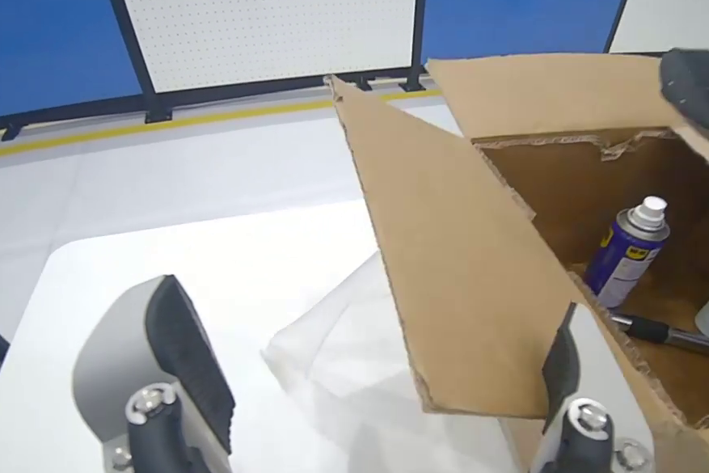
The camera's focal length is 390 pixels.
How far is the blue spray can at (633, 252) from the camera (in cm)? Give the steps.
True size ≈ 4.3 cm
Opposite edges: (607, 234), (650, 264)
Size in the image = √((650 - 607)² + (264 - 234)²) = 52 px
Distance = focal length × true size / size in the image = 390 × 4.3 / 52 = 32.2 cm
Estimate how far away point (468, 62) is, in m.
0.359
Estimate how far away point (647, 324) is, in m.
0.347
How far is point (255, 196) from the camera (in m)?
1.585
